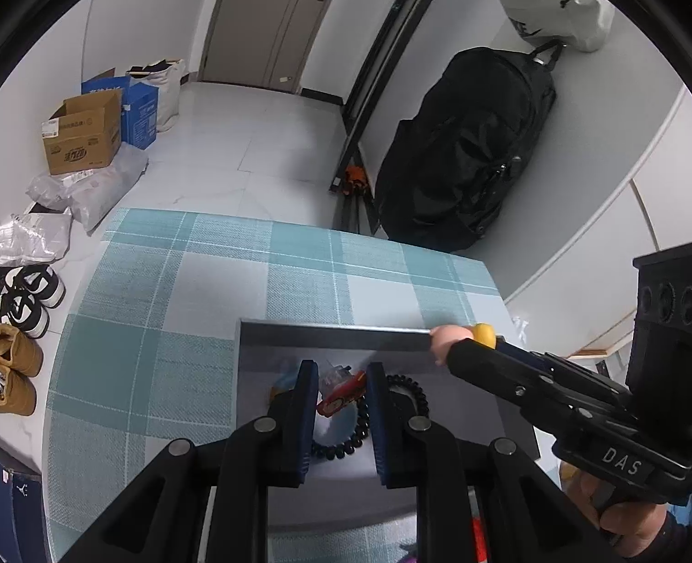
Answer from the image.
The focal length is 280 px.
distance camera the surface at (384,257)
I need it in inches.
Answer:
Depth: 11.4 in.
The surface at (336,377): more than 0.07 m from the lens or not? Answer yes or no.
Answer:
yes
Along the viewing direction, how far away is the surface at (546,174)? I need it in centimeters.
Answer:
Looks like 36.5 cm.
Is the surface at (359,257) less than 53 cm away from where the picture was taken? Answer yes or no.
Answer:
yes
